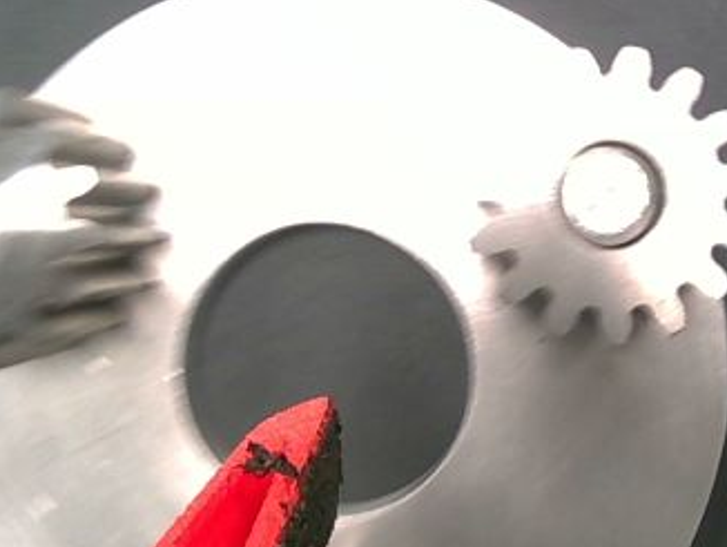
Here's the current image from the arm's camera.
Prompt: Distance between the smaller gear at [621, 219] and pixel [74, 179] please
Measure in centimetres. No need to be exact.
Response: 8 cm.

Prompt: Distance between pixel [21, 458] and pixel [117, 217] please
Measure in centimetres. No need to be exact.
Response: 5 cm.

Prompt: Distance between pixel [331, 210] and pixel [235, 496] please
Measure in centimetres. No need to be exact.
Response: 8 cm.

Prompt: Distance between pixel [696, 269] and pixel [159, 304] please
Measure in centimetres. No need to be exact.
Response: 9 cm.

